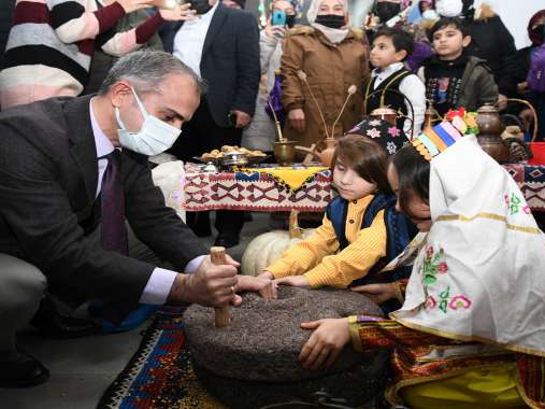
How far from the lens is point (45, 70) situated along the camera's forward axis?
11.0 ft

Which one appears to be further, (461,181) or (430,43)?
(430,43)

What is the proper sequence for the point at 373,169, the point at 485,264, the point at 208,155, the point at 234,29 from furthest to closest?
the point at 234,29 > the point at 208,155 > the point at 373,169 > the point at 485,264

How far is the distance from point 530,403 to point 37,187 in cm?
178

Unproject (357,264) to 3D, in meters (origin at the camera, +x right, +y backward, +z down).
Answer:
(0.38, -2.44, 0.27)

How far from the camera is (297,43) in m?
4.81

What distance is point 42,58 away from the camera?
132 inches

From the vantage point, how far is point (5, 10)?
3.76 metres

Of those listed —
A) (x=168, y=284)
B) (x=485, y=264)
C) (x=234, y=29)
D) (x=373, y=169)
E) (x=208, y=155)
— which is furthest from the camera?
(x=234, y=29)

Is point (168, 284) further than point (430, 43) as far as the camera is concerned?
No

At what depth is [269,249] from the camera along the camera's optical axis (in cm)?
344

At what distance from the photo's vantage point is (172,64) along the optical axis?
2.21 meters

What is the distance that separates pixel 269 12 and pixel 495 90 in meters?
3.22

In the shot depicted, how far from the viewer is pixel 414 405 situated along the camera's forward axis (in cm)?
185

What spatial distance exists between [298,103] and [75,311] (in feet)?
8.32

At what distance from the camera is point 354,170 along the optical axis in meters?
2.60

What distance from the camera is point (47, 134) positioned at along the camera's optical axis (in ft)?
6.75

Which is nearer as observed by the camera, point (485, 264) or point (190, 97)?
point (485, 264)

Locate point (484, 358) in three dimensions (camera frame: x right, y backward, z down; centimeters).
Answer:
(68, -175, 49)

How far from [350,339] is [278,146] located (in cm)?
238

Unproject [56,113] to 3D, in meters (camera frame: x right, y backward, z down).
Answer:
(-0.86, -2.21, -0.36)

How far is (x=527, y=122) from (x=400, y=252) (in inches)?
141

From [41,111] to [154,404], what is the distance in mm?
1207
